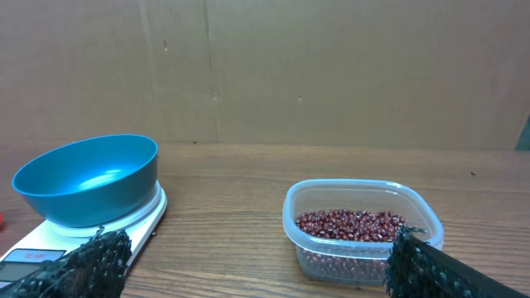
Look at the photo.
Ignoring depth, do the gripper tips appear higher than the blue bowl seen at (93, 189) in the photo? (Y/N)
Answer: N
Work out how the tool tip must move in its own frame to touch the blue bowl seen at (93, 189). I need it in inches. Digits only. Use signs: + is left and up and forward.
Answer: [7.4, -3.7, 6.9]
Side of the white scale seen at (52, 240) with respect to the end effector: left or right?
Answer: left
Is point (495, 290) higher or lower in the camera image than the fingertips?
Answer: lower
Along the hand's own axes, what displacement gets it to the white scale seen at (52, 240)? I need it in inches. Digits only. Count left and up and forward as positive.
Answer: [10.4, -6.8, 7.1]
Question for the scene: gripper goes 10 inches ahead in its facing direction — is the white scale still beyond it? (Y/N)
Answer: N
